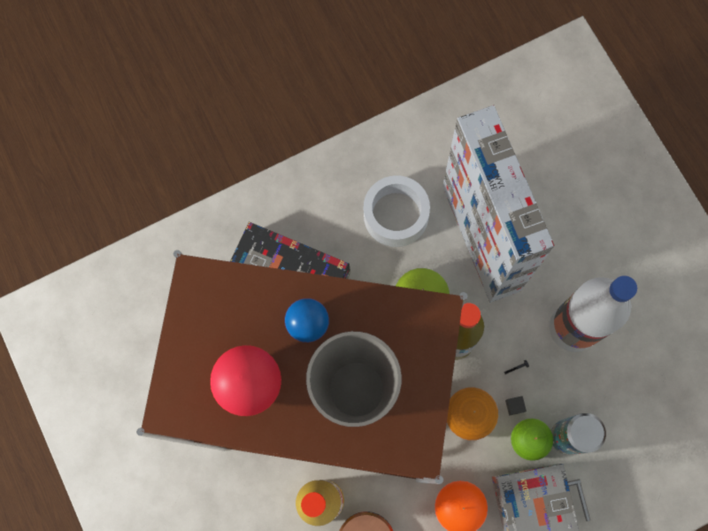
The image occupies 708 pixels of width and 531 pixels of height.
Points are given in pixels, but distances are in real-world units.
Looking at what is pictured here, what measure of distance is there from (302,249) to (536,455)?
1.502 ft

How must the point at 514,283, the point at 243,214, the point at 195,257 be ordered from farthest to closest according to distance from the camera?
1. the point at 243,214
2. the point at 514,283
3. the point at 195,257

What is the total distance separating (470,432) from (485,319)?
0.19 metres

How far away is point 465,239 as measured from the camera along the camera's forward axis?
4.684 ft

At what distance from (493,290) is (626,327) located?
0.23 m

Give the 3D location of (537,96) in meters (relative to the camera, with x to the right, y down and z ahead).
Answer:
(0.300, -0.275, 1.496)

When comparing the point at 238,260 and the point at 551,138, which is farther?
the point at 551,138

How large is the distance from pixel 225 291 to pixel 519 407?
603 millimetres

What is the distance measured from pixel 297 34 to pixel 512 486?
56.86 inches

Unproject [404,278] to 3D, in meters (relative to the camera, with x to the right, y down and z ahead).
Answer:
(0.075, 0.019, 1.370)

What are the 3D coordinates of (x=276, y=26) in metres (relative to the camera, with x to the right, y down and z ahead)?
(-0.200, -0.618, 2.365)

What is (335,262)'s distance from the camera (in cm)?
137.7

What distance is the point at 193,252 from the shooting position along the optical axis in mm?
1453

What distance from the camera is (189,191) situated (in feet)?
7.45

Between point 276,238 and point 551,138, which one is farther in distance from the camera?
point 551,138

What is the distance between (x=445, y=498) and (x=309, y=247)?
0.42 meters

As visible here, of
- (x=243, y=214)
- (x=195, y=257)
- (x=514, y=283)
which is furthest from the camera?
(x=243, y=214)

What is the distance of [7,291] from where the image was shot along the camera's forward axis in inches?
87.59

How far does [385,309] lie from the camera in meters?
0.92

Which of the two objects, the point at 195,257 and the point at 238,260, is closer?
the point at 195,257

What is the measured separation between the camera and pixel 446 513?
1.29m

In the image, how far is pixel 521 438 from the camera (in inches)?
52.06

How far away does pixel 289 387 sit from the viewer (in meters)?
0.90
